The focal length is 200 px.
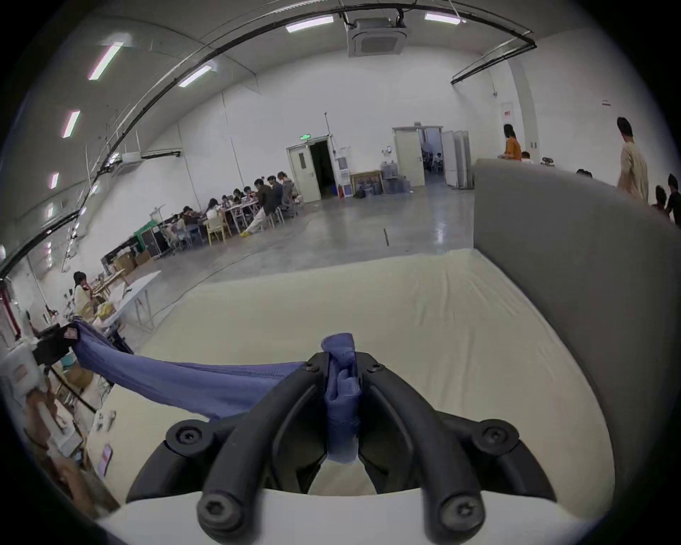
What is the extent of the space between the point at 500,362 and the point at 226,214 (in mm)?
6270

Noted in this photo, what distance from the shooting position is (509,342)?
46.4cm

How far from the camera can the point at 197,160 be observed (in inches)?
233.83

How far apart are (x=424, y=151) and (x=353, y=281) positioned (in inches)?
288.53

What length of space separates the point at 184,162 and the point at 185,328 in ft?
29.52

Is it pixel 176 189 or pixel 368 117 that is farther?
pixel 176 189

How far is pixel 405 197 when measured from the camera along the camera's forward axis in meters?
5.08

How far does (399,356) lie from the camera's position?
55.3 cm

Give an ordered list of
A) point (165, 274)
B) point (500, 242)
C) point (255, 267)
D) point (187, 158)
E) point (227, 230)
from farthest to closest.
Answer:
point (187, 158) → point (227, 230) → point (165, 274) → point (255, 267) → point (500, 242)

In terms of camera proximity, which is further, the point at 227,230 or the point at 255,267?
the point at 227,230

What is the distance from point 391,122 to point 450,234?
5181mm

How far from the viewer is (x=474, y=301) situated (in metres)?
0.66

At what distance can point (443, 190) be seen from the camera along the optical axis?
5304 mm

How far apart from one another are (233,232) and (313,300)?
540.1 centimetres

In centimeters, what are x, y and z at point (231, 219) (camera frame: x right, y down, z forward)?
(-314.7, -154.3, 519.9)

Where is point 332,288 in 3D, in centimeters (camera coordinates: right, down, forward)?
(-3.6, 7.4, 94.9)

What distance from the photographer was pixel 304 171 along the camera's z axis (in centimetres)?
629.8

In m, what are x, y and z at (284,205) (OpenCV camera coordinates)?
(-1.446, -1.772, 4.975)

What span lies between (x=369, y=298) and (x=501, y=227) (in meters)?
0.69

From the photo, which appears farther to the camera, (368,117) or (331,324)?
(368,117)

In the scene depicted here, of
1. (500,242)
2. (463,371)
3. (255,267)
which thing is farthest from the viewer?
(255,267)

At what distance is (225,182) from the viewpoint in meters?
6.46

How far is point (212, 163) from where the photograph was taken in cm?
605.9
